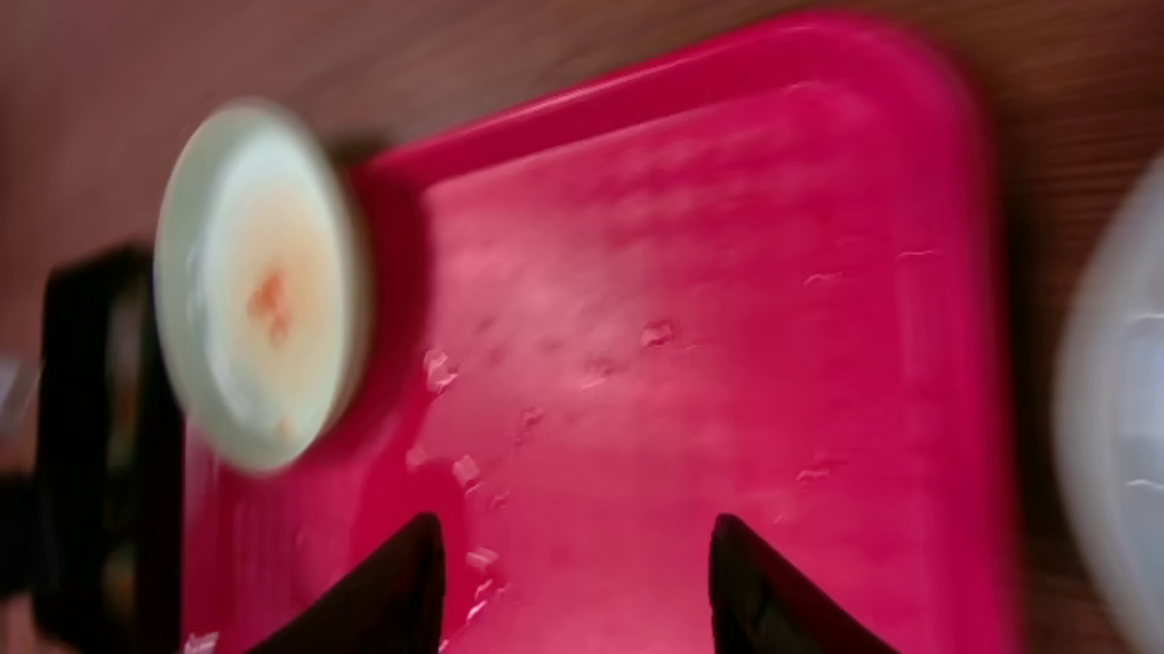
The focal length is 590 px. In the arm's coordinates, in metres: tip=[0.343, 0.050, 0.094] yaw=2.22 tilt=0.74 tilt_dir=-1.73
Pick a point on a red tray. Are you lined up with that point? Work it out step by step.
Red tray: at (688, 260)
Going straight down, the gripper lands at: (754, 461)
Error right in the image ≈ -0.021 m
Error up in the image ≈ 0.065 m
Image right, in the arm's axes = (cos(yaw), sin(yaw)) = (cos(2.22), sin(2.22)) = (-0.605, 0.797)
Image up, in the arm's axes = (-sin(yaw), cos(yaw)) = (-0.797, -0.605)
Move = error right · image right + error up · image up = -0.021 · (-0.605, 0.797) + 0.065 · (-0.797, -0.605) = (-0.039, -0.056) m
Target = tip + move = (0.343, 0.050) + (-0.039, -0.056) = (0.304, -0.006) m
Length of the move = √((-0.039)² + (-0.056)²) = 0.068 m
Lined up (within 0.02 m)? 0.068 ≥ 0.02, so no
